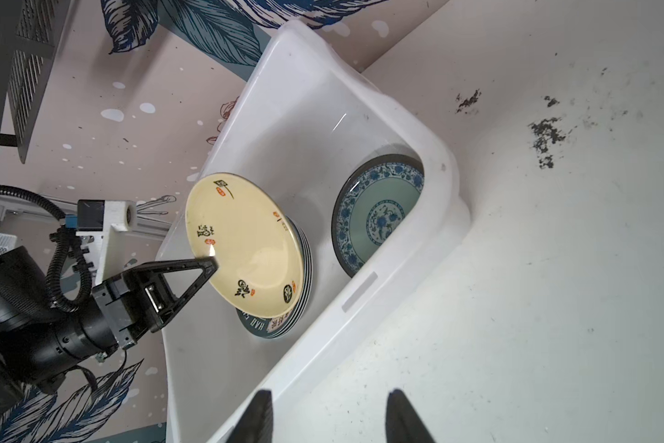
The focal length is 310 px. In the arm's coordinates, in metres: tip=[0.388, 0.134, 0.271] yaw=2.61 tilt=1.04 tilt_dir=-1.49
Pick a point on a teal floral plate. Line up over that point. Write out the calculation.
Teal floral plate: pixel (380, 193)
Where the gripper would land: (530, 359)
Offset right in the picture ≈ -0.124 m
Offset up in the picture ≈ 0.178 m
Picture right, in the arm's axes = (cos(yaw), sin(yaw)) = (cos(2.61), sin(2.61)) = (-0.862, 0.507)
Picture up, in the arm's axes = (-sin(yaw), cos(yaw)) = (-0.507, -0.862)
Move = offset right * picture right + offset up * picture up = -0.124 * (-0.862, 0.507) + 0.178 * (-0.507, -0.862) = (0.017, -0.216) m
New position = tip + move = (0.388, 0.134) + (0.017, -0.216) = (0.405, -0.082) m
Distance to move = sqrt(0.017^2 + (-0.216)^2) = 0.217 m
Lined up before the move (within 0.02 m)? 0.217 >= 0.02, so no
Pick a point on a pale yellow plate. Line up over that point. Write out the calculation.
Pale yellow plate: pixel (240, 229)
Where the gripper would land: (530, 359)
Offset right in the picture ≈ -0.209 m
Offset up in the picture ≈ 0.121 m
Picture right, in the arm's axes = (cos(yaw), sin(yaw)) = (cos(2.61), sin(2.61)) = (-0.862, 0.507)
Picture up, in the arm's axes = (-sin(yaw), cos(yaw)) = (-0.507, -0.862)
Move = offset right * picture right + offset up * picture up = -0.209 * (-0.862, 0.507) + 0.121 * (-0.507, -0.862) = (0.119, -0.210) m
New position = tip + move = (0.388, 0.134) + (0.119, -0.210) = (0.507, -0.076) m
Distance to move = sqrt(0.119^2 + (-0.210)^2) = 0.241 m
Lined up before the move (within 0.02 m)? 0.241 >= 0.02, so no
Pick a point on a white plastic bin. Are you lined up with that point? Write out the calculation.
White plastic bin: pixel (313, 121)
Where the gripper would land: (530, 359)
Offset right in the picture ≈ -0.211 m
Offset up in the picture ≈ 0.303 m
Picture right, in the arm's axes = (cos(yaw), sin(yaw)) = (cos(2.61), sin(2.61)) = (-0.862, 0.507)
Picture up, in the arm's axes = (-sin(yaw), cos(yaw)) = (-0.507, -0.862)
Move = offset right * picture right + offset up * picture up = -0.211 * (-0.862, 0.507) + 0.303 * (-0.507, -0.862) = (0.028, -0.368) m
New position = tip + move = (0.388, 0.134) + (0.028, -0.368) = (0.416, -0.234) m
Distance to move = sqrt(0.028^2 + (-0.368)^2) = 0.369 m
Lined up (within 0.02 m)? 0.369 >= 0.02, so no
